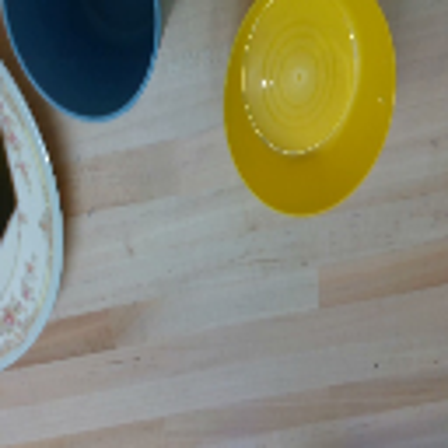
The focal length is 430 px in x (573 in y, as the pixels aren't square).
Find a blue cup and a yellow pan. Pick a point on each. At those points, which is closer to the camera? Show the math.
Blue cup: at (92, 61), depth ≈ 30.5 cm
Yellow pan: at (309, 103), depth ≈ 33.9 cm
Compare the depths: 30.5 < 33.9
Answer: blue cup
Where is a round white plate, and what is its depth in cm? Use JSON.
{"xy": [33, 246], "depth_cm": 37.3}
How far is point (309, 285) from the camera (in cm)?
38.5
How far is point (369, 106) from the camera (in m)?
0.320
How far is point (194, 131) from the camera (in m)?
0.341
